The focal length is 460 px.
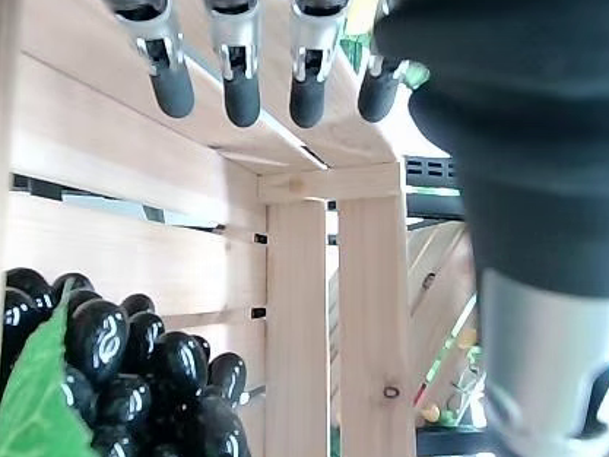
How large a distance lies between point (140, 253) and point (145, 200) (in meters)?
0.034

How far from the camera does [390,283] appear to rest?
391 mm

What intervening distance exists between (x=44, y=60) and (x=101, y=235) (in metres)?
0.086

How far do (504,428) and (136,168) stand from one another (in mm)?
248

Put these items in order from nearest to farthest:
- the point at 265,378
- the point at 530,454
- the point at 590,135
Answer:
the point at 590,135 < the point at 530,454 < the point at 265,378

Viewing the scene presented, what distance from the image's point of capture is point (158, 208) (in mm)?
292

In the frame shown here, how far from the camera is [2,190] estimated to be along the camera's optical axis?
0.157ft

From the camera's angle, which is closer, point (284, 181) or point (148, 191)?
point (148, 191)

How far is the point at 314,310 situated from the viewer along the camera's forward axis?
1.387 ft

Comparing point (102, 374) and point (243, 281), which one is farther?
point (243, 281)

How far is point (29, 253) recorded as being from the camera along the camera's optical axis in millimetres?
196

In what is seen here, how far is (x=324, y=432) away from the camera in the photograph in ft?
1.311

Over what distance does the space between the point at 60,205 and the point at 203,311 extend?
142 mm

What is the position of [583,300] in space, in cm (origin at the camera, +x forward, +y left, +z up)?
(6.4, -3.8, -1.0)

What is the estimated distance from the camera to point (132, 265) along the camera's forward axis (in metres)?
0.262

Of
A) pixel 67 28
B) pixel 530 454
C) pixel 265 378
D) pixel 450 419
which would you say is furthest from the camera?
pixel 450 419

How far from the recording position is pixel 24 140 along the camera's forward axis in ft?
0.660

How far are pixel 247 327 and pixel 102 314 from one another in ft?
0.900

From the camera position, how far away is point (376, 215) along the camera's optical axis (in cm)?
40.6

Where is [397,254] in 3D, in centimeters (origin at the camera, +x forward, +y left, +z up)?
(39.4, -8.0, -2.3)

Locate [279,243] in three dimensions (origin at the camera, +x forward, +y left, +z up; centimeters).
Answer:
(44.4, 2.5, -1.5)

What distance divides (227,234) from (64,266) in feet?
0.552
